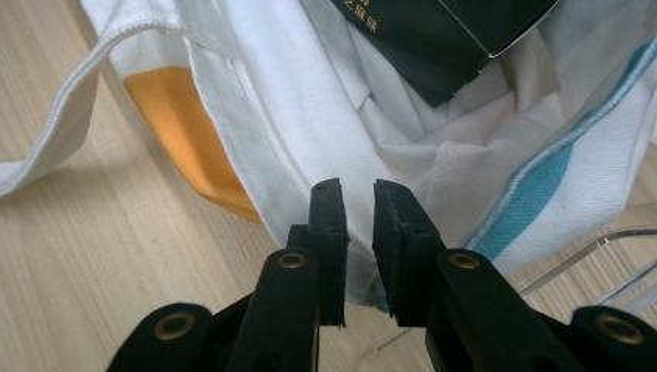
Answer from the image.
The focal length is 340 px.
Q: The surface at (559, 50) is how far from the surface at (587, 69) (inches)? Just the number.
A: 0.8
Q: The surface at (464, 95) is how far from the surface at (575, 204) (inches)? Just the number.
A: 3.7
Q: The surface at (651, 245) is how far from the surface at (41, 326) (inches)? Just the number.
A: 11.8
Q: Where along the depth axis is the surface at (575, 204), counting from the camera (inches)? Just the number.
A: 3.9
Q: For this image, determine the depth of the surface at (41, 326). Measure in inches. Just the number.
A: 5.7
